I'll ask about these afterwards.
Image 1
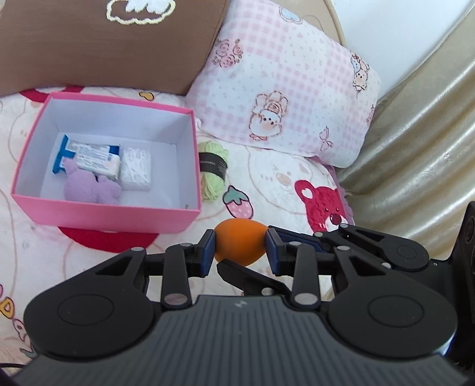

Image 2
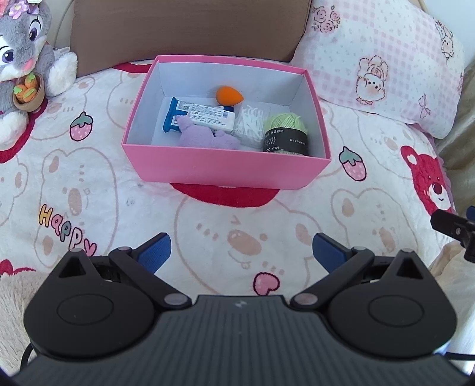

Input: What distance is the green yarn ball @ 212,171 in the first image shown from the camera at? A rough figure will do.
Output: 39 centimeters
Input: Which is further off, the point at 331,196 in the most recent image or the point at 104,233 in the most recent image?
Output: The point at 331,196 in the most recent image
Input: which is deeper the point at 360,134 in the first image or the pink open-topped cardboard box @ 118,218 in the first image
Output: The point at 360,134 in the first image
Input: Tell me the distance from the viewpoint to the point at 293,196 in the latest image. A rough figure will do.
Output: 36 centimeters
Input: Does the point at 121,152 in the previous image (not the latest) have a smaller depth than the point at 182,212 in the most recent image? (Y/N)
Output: N
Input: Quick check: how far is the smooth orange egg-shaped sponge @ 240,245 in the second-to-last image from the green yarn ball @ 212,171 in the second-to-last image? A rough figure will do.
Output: 27 centimeters
